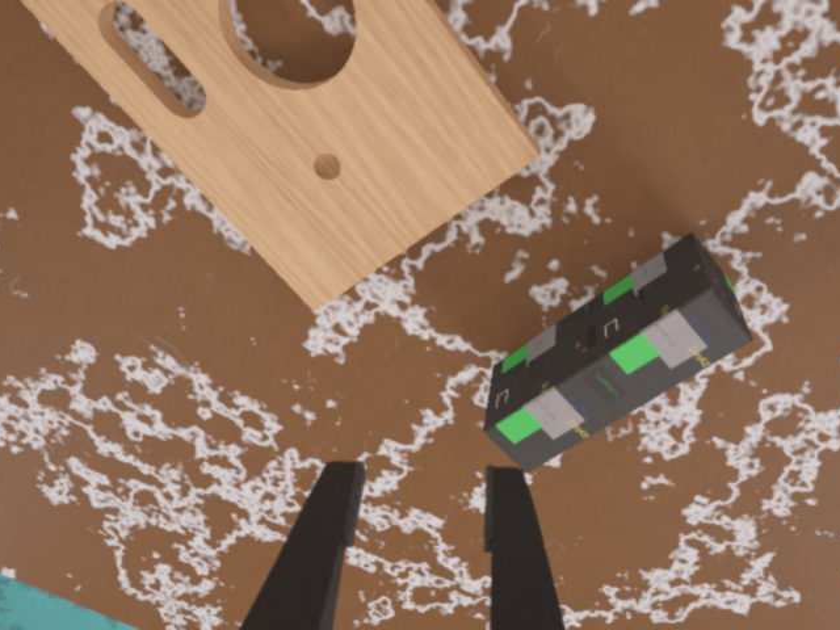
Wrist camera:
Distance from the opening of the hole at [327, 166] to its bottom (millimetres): 4 mm
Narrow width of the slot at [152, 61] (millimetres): 17 mm
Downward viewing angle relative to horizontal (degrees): 59°
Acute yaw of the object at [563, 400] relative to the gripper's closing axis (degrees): 42°
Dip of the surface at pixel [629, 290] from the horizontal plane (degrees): 90°
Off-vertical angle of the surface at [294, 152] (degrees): 90°
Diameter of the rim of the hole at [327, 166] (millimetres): 10 mm
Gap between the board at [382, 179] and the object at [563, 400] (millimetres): 62 mm
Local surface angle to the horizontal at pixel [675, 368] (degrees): 0°
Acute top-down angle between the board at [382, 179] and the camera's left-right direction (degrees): 50°
